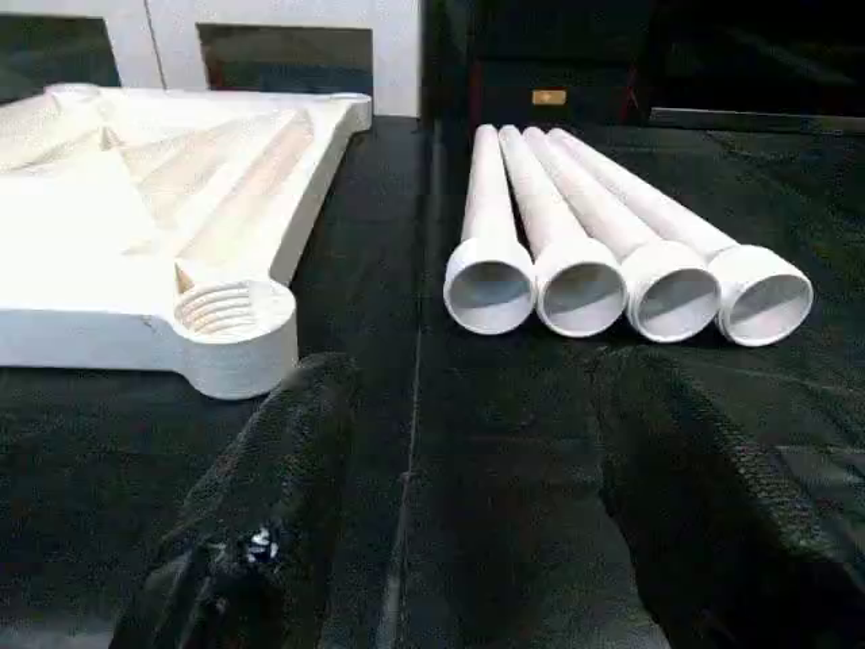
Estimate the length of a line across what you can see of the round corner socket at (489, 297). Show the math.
True size ≈ 5.8 cm
Edges: (489, 239), (489, 334)
Size in the image = 334 - 239 = 95 px
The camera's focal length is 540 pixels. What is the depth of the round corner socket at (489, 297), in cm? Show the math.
Distance = focal length · true size / size in the image = 540 · 5.8 / 95 = 33.0 cm
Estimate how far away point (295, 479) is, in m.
0.07
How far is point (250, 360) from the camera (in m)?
0.26
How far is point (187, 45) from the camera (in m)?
0.74
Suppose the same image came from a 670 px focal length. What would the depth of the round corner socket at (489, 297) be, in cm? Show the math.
Distance = focal length · true size / size in the image = 670 · 5.8 / 95 = 40.9 cm
